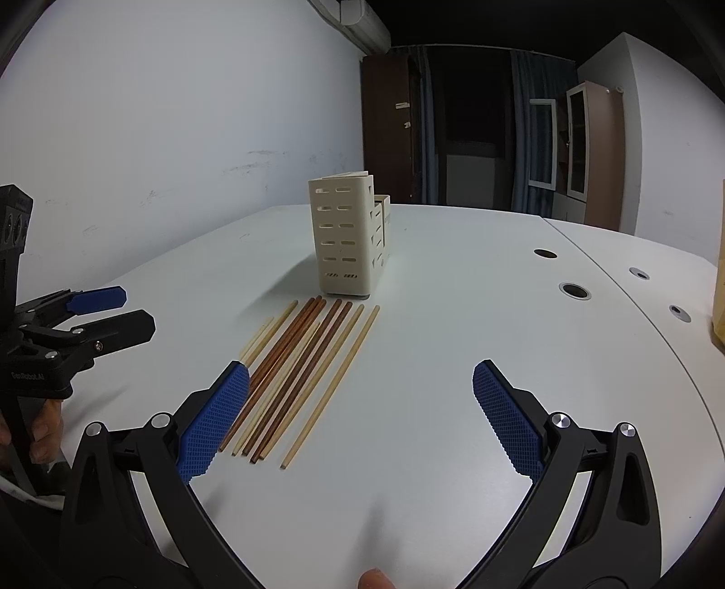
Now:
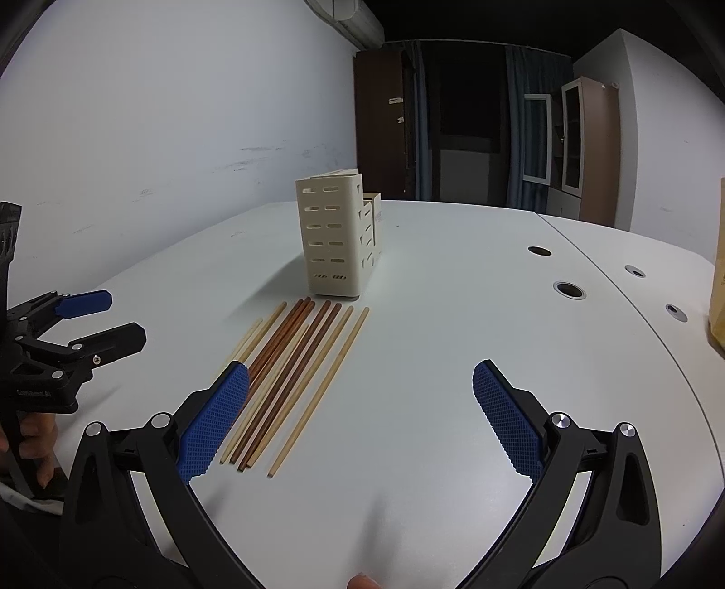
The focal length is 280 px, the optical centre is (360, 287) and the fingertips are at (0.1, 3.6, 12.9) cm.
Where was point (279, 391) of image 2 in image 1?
[291, 387]
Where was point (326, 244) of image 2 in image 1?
[337, 243]
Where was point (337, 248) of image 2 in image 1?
[349, 248]
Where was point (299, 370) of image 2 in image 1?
[311, 367]
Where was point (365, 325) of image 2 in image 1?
[376, 323]
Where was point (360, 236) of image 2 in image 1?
[371, 236]
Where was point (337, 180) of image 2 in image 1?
[349, 180]
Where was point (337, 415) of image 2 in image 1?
[349, 409]
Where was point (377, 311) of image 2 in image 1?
[387, 310]
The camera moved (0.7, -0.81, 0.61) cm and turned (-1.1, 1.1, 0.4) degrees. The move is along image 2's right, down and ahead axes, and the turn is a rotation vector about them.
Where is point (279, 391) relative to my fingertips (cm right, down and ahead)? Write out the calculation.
Same point in image 1: (291, 387)
Lens distortion: too large to triangulate
Depth ~ 24.2 cm
Right of the camera ~ -7.7 cm
Down from the camera ~ 9.8 cm
Offset = (right, down, depth) - fingertips = (-7.7, 9.8, 24.2) - (0.1, 3.6, 12.9) = (-7.8, 6.2, 11.3) cm
Between the fingers? no
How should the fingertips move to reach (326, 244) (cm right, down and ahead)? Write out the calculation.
Same point in image 1: (337, 243)
Lens distortion: small
With the camera's turn undone = (337, 243) rotated by (1.1, -1.1, -0.4) degrees = (331, 238)
Shift in y = 238 - 244 = -6 px, too small to triangulate
Depth ~ 36.3 cm
Right of the camera ~ -4.6 cm
Down from the camera ~ -5.6 cm
Offset = (right, down, depth) - fingertips = (-4.6, -5.6, 36.3) - (0.1, 3.6, 12.9) = (-4.7, -9.2, 23.4) cm
Between the fingers? no
